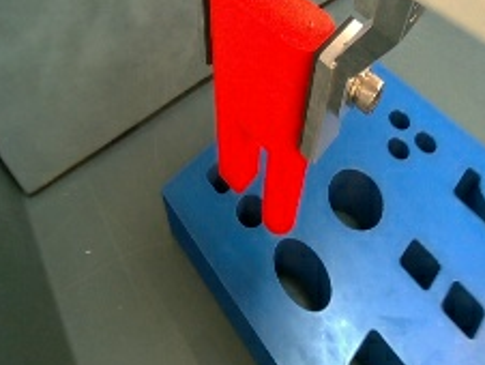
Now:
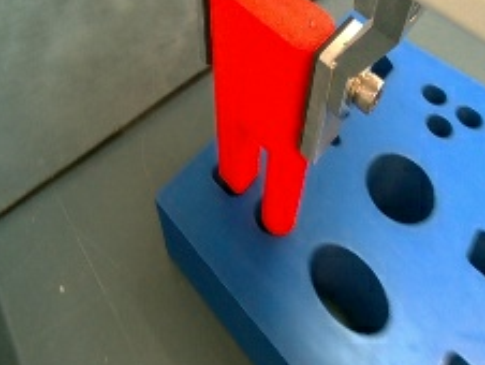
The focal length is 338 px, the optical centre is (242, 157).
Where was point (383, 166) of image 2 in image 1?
[345, 180]
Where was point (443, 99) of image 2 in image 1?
[406, 125]
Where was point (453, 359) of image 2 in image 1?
[373, 334]
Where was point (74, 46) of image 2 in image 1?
[101, 53]
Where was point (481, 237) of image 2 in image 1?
[414, 245]
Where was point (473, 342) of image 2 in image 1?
[390, 324]
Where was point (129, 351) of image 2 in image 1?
[138, 304]
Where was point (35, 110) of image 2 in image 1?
[69, 106]
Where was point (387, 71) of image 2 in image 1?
hidden
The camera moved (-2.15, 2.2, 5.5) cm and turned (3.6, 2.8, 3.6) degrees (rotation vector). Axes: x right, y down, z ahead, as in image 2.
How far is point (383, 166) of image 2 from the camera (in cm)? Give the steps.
Same point in image 1: (345, 180)
Lens distortion: small
Without the rotation = (345, 180) rotated by (-3.6, -2.8, -3.6) degrees = (330, 195)
Parallax in x = 330 − 383 = -53 px
Pixels from centre = 330 − 242 = 88 px
Depth = (focal length × move right − pixels from centre × move ahead) ÷ parallax = (338 × (-2.15) − 88 × 5.5) ÷ (-53) = (-726.7 − 484) ÷ (-53) = -1210.7 ÷ (-53) = 22.8 cm
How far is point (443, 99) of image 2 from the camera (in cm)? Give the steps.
Same point in image 1: (406, 125)
Lens distortion: small, but non-square pixels can throw off triangulation
Depth ≈ 26.2 cm
